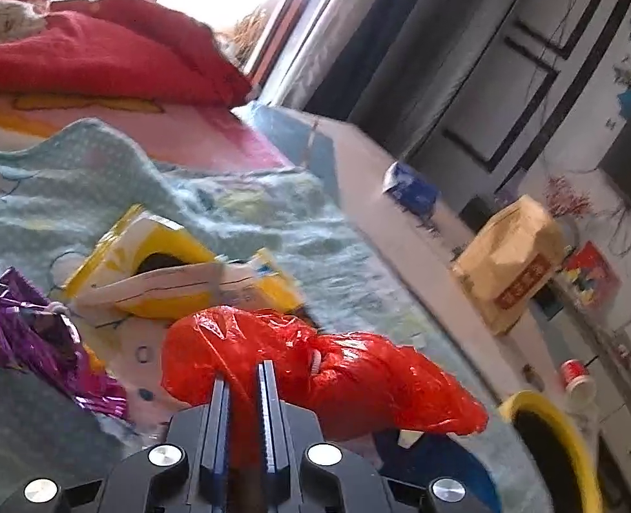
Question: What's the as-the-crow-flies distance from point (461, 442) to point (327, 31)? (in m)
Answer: It's about 1.759m.

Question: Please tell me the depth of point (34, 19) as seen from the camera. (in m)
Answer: About 0.299m from the camera.

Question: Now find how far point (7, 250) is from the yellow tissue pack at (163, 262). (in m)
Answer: Close to 0.084m.

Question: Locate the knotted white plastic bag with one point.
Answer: I can't find the knotted white plastic bag in this picture.

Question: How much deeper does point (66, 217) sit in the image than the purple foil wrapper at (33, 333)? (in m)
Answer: The gap is 0.076m.

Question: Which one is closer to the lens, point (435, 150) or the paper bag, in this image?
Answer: That would be the paper bag.

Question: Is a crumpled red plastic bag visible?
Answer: Yes.

